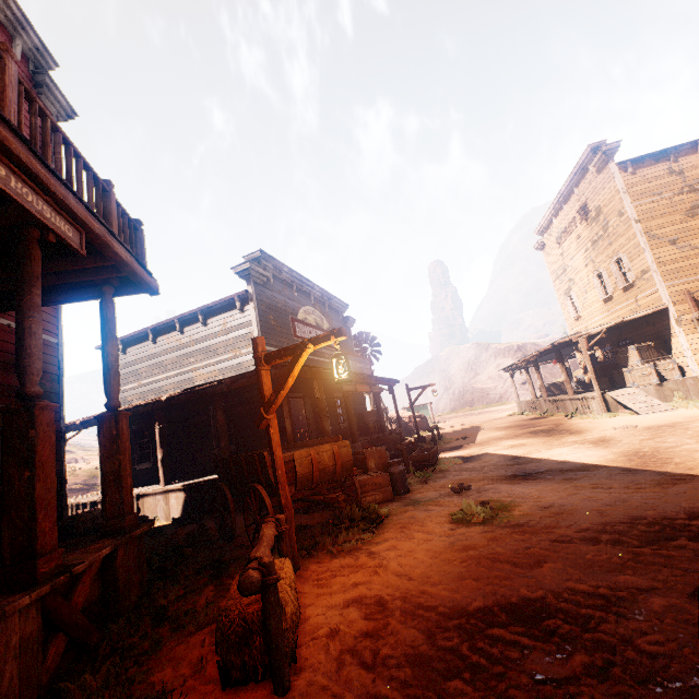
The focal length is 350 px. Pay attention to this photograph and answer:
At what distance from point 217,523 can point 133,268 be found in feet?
18.0

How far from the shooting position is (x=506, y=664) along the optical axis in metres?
2.46

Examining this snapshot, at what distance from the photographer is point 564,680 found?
2232 mm

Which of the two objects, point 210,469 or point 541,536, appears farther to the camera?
point 210,469

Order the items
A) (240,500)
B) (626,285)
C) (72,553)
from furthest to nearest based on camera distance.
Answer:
(626,285) → (240,500) → (72,553)

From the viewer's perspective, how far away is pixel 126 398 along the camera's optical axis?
14.6 metres

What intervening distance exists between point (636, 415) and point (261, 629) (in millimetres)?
15810

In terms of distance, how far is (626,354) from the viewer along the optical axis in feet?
51.4

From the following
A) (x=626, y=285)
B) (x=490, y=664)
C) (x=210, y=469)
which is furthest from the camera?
(x=626, y=285)

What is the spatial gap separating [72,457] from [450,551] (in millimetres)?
51472

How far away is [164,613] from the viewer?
4273 mm

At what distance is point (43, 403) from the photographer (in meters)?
3.51

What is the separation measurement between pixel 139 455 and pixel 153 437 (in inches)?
43.9

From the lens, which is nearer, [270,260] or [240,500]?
[240,500]

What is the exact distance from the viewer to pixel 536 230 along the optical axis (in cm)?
2564

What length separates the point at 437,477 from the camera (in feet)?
30.4

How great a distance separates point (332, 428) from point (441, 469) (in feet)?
22.4

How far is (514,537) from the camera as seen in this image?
4512 mm

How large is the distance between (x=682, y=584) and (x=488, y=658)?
183 centimetres

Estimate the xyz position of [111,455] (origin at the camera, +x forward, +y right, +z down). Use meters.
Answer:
(4.93, -3.35, 1.50)

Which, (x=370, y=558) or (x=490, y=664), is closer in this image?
(x=490, y=664)

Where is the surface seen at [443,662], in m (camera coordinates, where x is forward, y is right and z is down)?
(2.59, 0.70, 2.32)

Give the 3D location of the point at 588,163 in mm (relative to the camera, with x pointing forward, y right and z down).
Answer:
(18172, 12408, -9682)
